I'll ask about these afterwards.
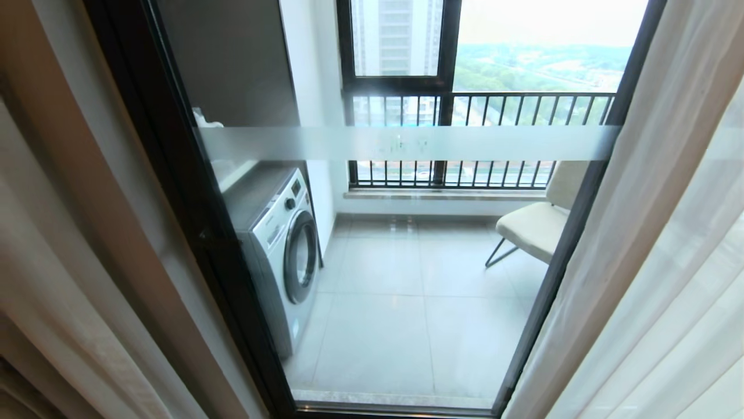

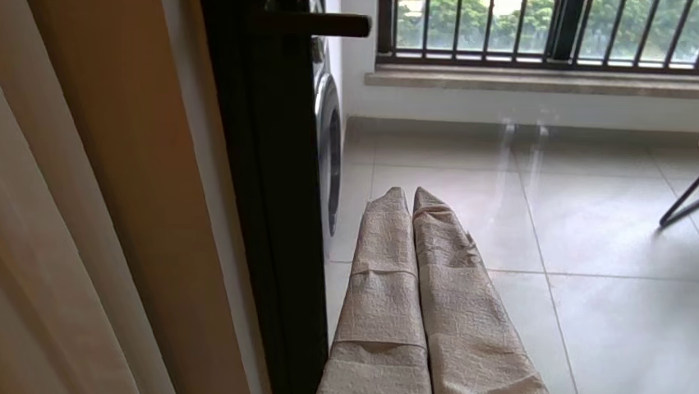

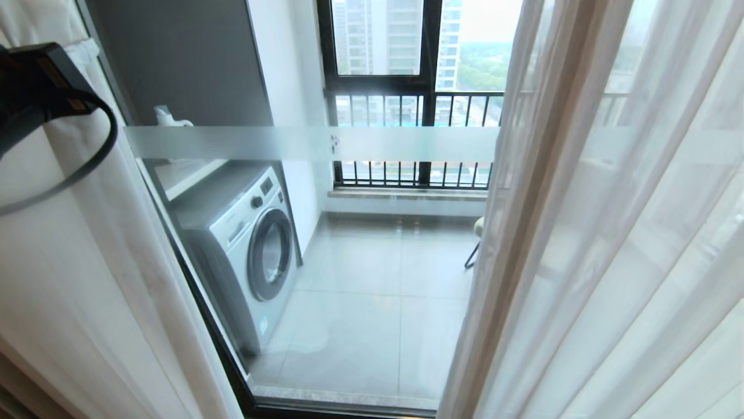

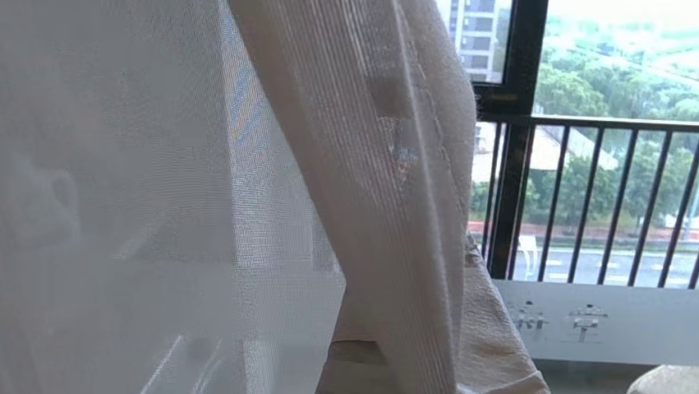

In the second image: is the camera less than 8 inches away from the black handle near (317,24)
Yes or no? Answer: no
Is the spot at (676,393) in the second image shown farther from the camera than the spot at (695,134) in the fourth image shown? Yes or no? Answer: no
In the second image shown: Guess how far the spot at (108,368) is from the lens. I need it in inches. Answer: 23.4 inches
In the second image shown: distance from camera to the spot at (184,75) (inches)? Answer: 20.5 inches
